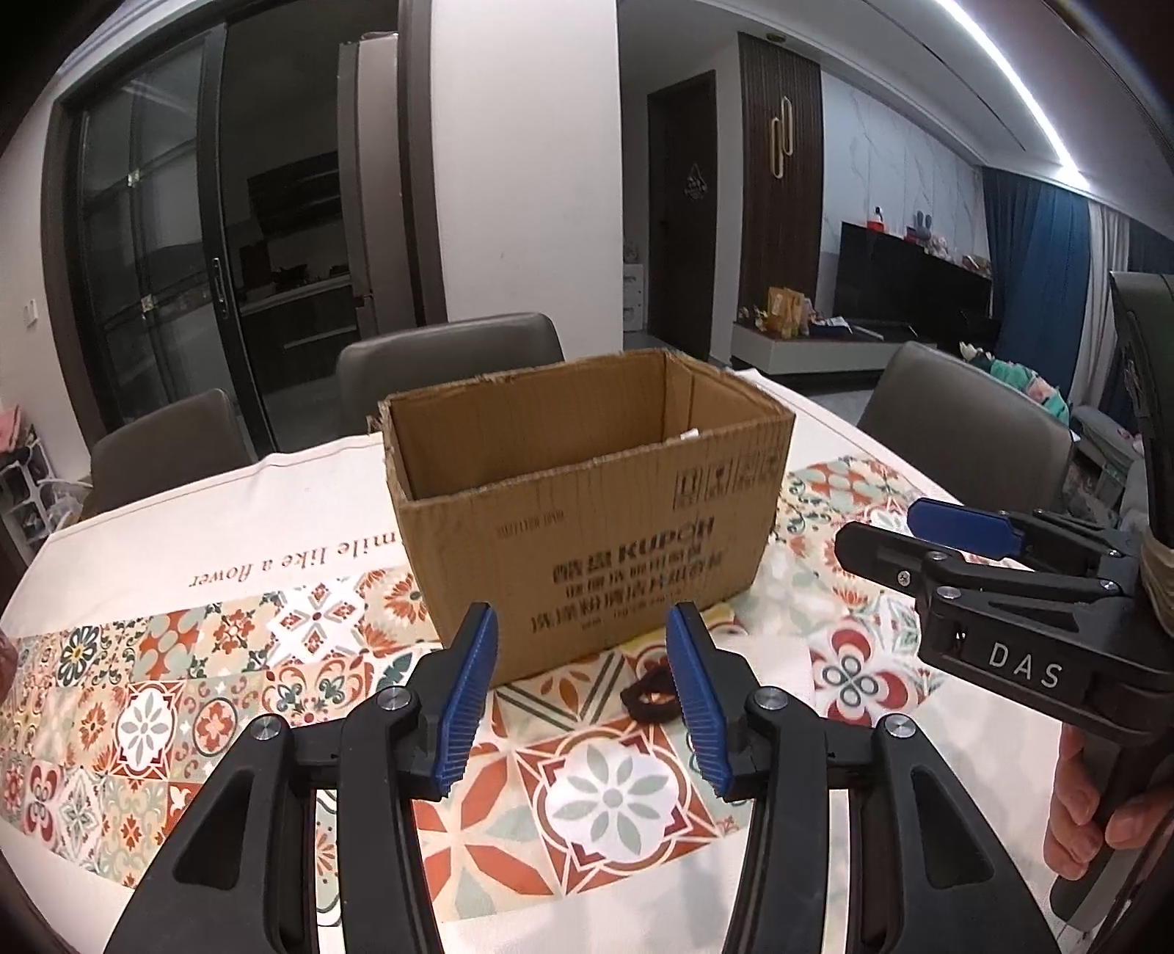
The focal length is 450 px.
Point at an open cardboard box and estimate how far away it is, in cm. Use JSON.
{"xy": [587, 498], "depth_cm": 21.2}
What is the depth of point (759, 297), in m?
2.392
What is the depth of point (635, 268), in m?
3.314
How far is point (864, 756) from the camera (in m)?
0.061
